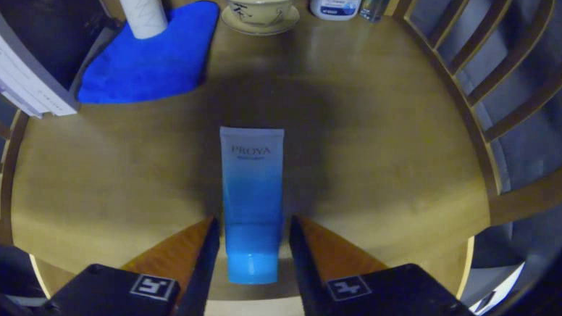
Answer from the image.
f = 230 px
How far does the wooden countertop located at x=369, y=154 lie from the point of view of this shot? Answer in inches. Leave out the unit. 7.1
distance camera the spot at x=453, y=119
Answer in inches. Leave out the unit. 7.8
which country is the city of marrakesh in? marrakesh is in morocco.
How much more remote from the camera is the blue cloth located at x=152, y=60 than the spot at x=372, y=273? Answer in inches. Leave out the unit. 4.0
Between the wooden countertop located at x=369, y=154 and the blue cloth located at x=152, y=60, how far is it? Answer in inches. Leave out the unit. 8.7
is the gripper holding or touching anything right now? it doesn't look like it's gripping anything yet, but a blue tube sits between its fingers.
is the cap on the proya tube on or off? on, closed
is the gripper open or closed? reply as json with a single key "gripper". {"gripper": "open"}
